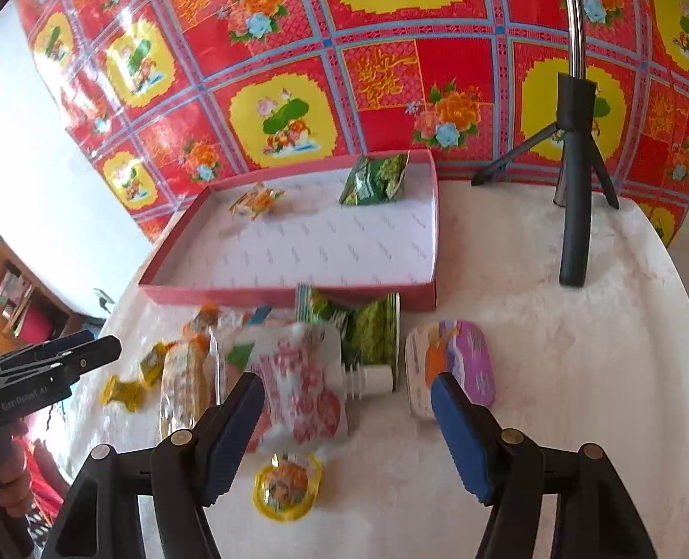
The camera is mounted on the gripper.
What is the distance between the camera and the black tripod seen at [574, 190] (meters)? 0.161
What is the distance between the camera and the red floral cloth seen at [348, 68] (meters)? 0.222
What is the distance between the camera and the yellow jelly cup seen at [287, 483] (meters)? 0.128
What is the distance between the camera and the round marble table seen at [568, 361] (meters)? 0.144
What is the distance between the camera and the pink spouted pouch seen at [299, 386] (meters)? 0.139
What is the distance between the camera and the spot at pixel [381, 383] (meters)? 0.151
